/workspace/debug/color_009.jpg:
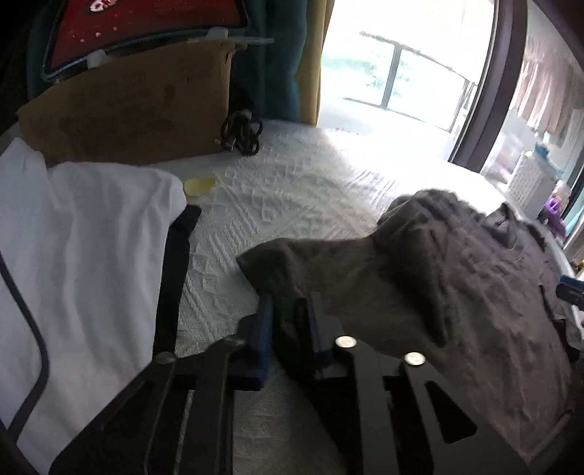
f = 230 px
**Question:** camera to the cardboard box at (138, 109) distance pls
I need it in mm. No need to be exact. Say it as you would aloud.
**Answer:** One hundred fifty-six millimetres.

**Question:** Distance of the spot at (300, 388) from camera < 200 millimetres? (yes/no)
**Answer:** Yes.

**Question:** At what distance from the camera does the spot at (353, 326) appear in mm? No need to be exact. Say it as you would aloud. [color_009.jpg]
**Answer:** One hundred nineteen millimetres.

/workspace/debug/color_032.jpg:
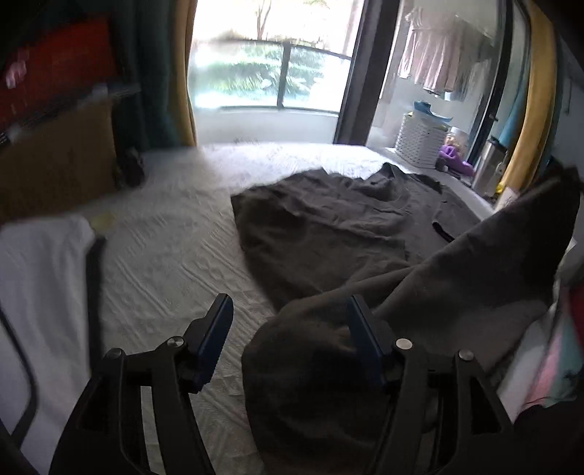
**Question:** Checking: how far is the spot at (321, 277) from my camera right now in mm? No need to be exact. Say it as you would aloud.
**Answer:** One hundred eighty-six millimetres.

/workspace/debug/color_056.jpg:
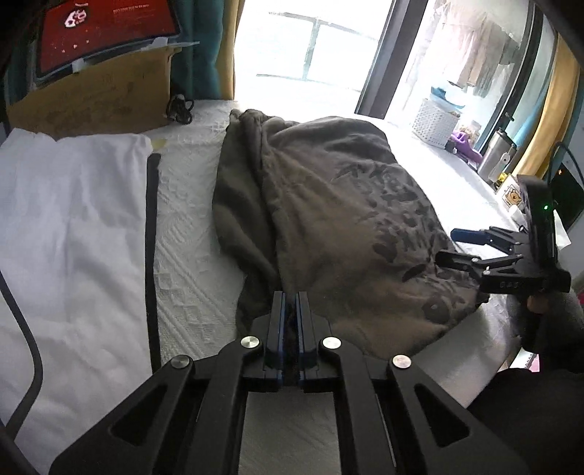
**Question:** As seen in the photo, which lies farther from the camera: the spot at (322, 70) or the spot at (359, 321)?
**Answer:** The spot at (322, 70).

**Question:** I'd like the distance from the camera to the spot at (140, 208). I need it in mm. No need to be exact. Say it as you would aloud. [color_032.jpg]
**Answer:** Two hundred twenty-two millimetres.

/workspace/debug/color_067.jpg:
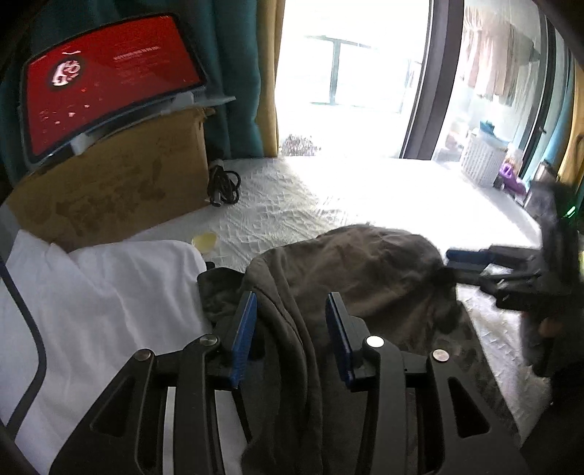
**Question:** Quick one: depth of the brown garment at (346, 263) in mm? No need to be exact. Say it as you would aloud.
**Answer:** One hundred eighty-four millimetres.

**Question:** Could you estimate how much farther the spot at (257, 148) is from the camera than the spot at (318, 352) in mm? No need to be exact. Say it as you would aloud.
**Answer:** Two hundred thirty millimetres.

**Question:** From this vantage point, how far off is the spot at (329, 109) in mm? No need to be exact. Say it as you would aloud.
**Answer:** One thousand six hundred sixteen millimetres.

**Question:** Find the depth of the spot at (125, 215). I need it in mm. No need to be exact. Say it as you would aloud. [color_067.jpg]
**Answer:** Two hundred ten millimetres.

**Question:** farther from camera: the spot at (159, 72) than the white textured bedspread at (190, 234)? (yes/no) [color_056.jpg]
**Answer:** Yes.

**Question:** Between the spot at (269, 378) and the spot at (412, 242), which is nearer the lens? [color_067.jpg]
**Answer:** The spot at (269, 378).

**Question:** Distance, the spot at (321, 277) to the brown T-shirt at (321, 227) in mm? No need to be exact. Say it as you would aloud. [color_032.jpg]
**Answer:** Sixty-three millimetres.

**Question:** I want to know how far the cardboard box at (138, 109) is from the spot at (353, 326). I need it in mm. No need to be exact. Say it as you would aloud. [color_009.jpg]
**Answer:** Two hundred sixty-one millimetres.

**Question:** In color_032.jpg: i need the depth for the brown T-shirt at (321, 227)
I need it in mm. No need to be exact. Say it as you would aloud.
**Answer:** Two hundred twenty-nine millimetres.

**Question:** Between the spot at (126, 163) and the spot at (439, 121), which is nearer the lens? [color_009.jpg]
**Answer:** The spot at (126, 163).

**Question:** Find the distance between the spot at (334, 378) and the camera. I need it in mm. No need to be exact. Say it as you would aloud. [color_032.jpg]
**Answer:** One hundred fifteen millimetres.

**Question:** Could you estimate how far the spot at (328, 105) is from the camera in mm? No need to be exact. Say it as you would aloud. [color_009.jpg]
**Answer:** One thousand four hundred seventy-nine millimetres.

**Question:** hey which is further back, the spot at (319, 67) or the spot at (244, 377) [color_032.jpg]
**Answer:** The spot at (319, 67).

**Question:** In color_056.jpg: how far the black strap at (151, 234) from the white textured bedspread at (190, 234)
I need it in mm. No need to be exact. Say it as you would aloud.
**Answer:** Thirty-three millimetres.

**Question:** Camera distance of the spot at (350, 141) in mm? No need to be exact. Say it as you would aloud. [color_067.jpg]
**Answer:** One thousand seven hundred fifty-nine millimetres.

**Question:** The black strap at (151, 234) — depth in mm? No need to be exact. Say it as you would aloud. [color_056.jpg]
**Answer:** One hundred fifty-five millimetres.

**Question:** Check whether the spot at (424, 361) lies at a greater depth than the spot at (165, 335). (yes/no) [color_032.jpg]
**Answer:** No.

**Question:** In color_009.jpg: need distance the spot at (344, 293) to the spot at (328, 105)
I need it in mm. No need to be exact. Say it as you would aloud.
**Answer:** One thousand seven hundred forty-seven millimetres.

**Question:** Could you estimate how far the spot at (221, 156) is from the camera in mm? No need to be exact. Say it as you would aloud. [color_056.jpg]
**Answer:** Two hundred seven millimetres.

